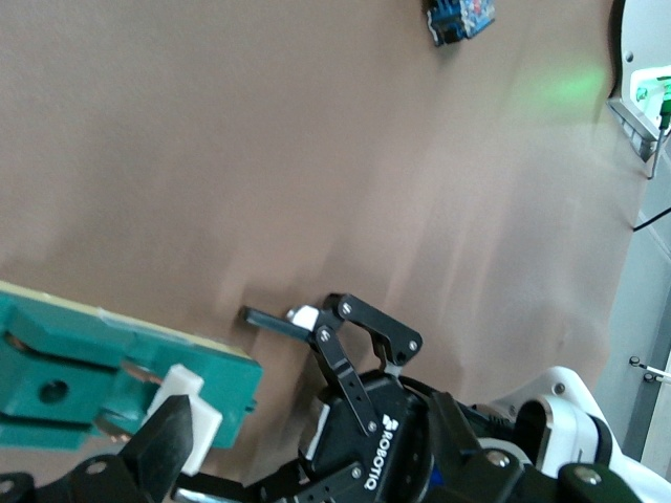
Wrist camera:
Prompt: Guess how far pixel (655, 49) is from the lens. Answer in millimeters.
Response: Approx. 432 mm.

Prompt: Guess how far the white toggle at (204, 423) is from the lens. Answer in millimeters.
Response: Approx. 155 mm.

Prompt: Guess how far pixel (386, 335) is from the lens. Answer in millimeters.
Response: Approx. 235 mm.

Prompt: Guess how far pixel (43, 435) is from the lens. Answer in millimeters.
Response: Approx. 140 mm.

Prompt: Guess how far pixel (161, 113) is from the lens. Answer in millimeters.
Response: Approx. 188 mm.

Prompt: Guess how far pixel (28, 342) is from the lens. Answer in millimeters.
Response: Approx. 135 mm.

